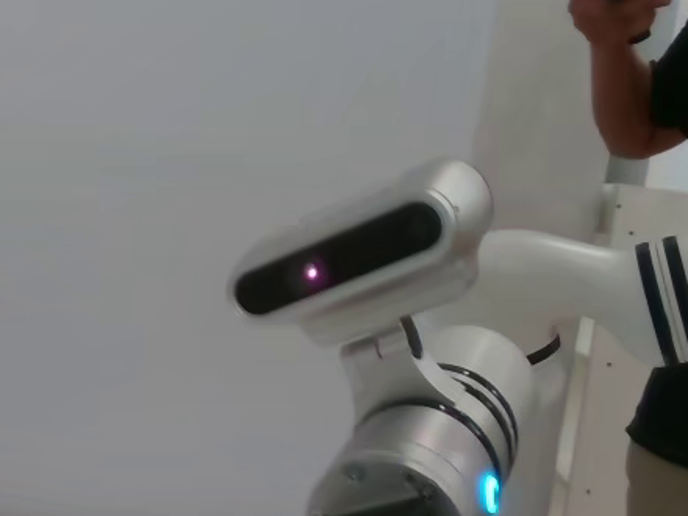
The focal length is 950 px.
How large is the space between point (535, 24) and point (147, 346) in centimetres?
137.3

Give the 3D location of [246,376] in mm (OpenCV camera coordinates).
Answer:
(-76, 92, 734)

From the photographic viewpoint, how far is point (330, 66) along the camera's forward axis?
72.0 cm

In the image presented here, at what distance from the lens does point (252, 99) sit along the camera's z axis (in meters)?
0.719

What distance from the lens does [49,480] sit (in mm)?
735

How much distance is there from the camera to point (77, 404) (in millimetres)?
732

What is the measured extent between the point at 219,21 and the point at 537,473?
50.43 inches

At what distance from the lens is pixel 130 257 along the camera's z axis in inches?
28.54

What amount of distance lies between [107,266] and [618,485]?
133.5 centimetres

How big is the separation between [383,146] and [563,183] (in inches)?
49.12

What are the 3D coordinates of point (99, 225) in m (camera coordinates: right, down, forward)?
(-0.187, -0.025, 0.723)

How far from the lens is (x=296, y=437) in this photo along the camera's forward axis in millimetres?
738

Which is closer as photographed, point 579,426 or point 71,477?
point 71,477

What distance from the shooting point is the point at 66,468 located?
73.5cm

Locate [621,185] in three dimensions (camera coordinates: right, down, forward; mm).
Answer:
(535, -139, 1899)

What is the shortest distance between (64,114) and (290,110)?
17.0 cm

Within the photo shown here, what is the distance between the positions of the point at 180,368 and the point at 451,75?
0.302 m

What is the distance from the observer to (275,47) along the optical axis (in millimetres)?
717

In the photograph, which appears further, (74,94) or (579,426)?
(579,426)

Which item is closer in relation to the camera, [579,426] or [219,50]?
[219,50]

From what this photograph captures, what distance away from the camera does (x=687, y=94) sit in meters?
0.936
